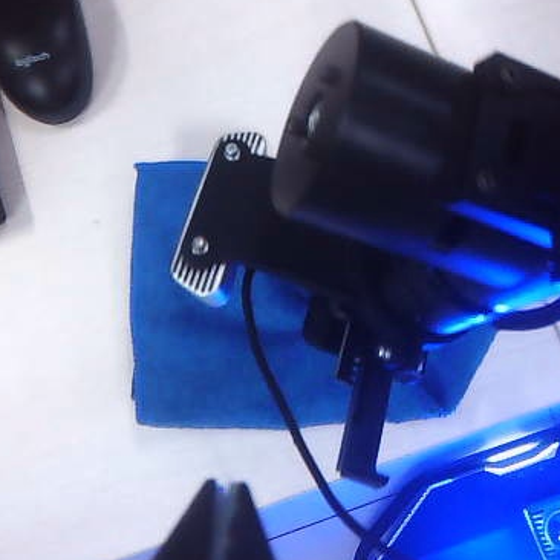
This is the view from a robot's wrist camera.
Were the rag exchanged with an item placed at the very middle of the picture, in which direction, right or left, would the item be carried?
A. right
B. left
B
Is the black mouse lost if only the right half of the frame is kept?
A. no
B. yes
B
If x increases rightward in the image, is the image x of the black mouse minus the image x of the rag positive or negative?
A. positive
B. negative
B
